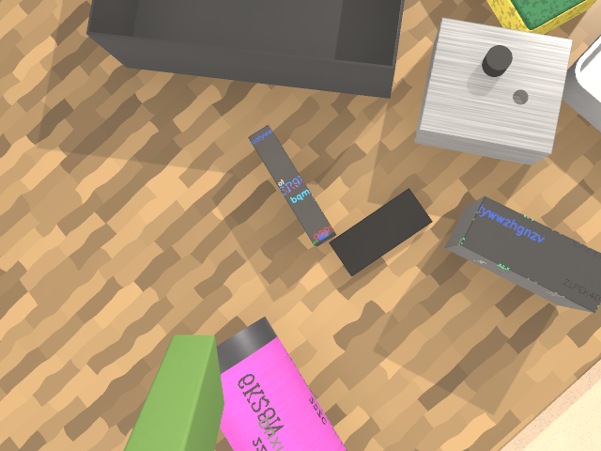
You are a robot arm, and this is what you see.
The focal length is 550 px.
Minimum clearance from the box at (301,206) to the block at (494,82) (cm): 8
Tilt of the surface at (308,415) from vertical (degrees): 34
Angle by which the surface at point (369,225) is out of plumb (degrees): 90
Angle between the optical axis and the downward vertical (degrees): 8
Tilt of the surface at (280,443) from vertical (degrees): 80
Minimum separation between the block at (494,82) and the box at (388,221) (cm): 3
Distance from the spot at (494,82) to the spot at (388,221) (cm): 11
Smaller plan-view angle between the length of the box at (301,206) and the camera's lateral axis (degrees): 59
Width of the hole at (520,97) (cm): 1
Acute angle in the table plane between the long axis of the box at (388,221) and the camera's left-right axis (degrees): 34
